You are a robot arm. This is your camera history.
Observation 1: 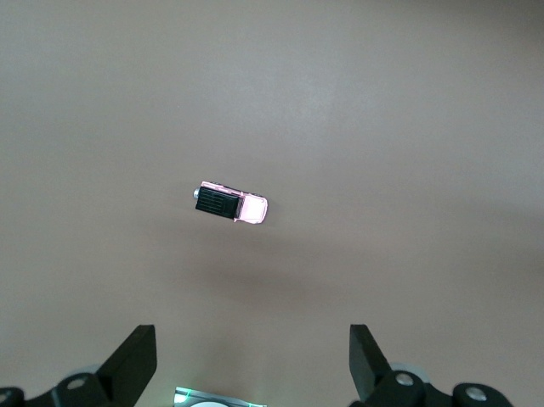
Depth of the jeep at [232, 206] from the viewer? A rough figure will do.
Approximately 23 in.

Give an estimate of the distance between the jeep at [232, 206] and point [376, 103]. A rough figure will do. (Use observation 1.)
Approximately 12 in.

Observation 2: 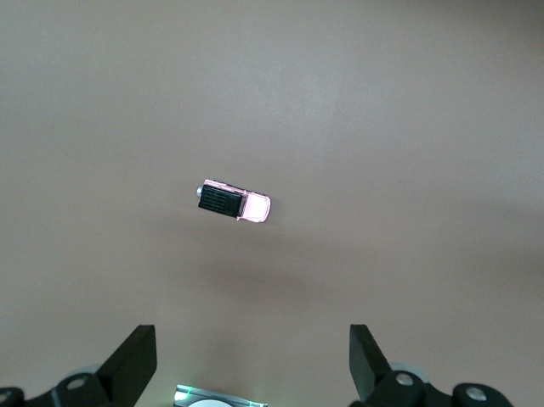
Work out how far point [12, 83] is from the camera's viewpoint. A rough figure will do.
Approximately 23 in.

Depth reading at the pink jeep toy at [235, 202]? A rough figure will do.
Approximately 23 in.

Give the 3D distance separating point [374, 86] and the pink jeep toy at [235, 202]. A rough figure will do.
Approximately 12 in.

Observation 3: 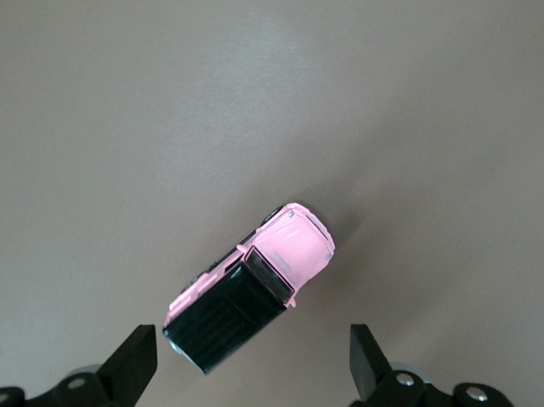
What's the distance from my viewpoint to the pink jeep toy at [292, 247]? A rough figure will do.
Approximately 9 in.

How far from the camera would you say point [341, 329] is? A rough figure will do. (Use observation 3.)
Approximately 10 in.

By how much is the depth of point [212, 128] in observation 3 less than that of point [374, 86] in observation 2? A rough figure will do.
13 in.

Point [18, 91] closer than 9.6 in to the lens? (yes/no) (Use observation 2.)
No.

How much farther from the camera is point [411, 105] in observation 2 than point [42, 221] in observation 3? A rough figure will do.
13 in.

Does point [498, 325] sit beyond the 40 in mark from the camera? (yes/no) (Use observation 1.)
No.

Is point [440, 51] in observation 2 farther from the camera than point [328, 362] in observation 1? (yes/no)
No.

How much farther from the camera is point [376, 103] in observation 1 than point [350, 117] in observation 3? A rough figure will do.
14 in.

